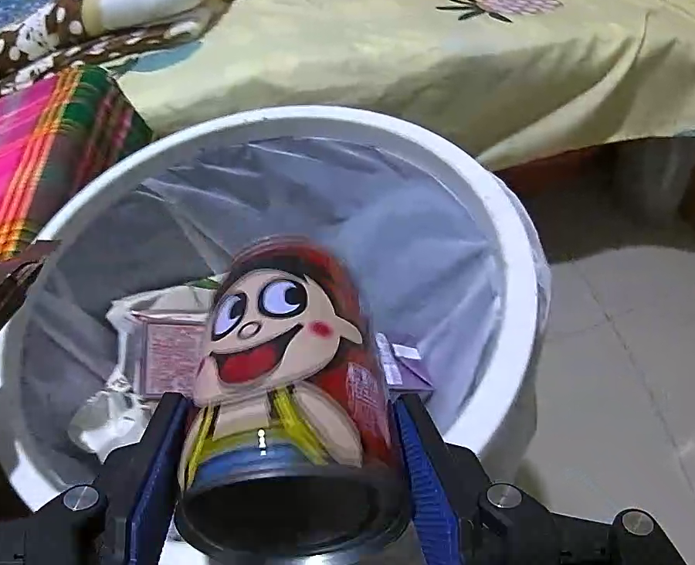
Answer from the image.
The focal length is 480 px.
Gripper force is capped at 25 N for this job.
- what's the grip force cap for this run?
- 25 N
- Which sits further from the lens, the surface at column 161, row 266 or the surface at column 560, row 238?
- the surface at column 560, row 238
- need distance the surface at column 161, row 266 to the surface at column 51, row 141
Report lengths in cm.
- 14.9 cm
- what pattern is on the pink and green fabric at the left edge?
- plaid with colored stripes
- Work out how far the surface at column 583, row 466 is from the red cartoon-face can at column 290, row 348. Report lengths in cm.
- 64.0 cm
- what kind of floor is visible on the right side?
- light-colored tile
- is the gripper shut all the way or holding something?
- It's partly open, with its jaws around the can.
